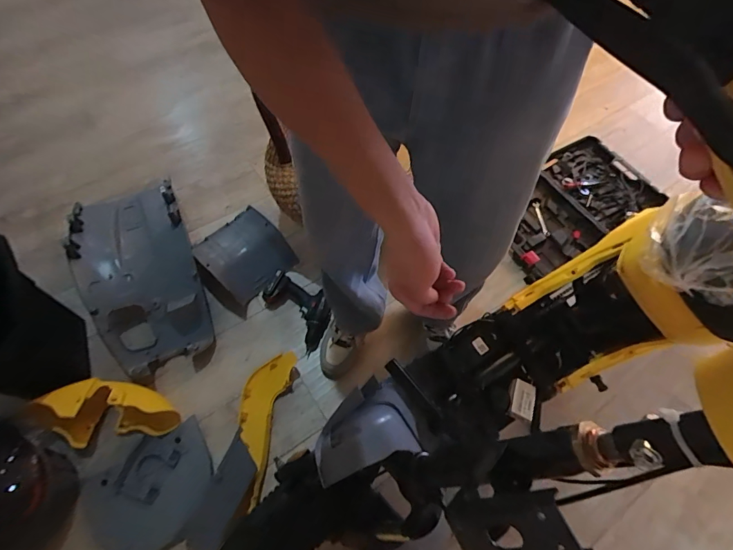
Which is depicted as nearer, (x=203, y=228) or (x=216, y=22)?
(x=216, y=22)

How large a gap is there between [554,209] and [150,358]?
1402 millimetres

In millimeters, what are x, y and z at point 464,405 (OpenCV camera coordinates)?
(220, 295, 880)

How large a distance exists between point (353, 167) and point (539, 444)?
33.0cm

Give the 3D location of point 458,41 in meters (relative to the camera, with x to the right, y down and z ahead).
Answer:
(0.108, -0.275, 0.459)

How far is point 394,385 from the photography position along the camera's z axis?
2.841ft

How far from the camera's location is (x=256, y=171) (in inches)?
56.69

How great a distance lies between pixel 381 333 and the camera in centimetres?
118.3

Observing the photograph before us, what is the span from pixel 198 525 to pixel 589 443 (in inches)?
34.56

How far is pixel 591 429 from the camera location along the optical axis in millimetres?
346

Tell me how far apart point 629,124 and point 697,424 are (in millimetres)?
1890

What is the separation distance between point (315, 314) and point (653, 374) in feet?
3.306

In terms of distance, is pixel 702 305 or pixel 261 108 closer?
pixel 702 305

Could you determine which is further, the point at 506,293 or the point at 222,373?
the point at 506,293

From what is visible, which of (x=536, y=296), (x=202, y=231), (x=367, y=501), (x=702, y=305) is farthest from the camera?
(x=202, y=231)

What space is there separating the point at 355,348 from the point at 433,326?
24.2cm

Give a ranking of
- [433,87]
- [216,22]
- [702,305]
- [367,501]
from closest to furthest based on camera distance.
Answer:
1. [216,22]
2. [433,87]
3. [702,305]
4. [367,501]

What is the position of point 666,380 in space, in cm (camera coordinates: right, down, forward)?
(88.0, 30.9, 114.7)

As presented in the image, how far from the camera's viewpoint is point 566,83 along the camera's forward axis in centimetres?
49.9

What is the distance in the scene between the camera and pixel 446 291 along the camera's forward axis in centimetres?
43.2

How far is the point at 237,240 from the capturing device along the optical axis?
1258 millimetres

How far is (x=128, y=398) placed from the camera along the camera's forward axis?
98.0 centimetres

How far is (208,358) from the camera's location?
1107 millimetres
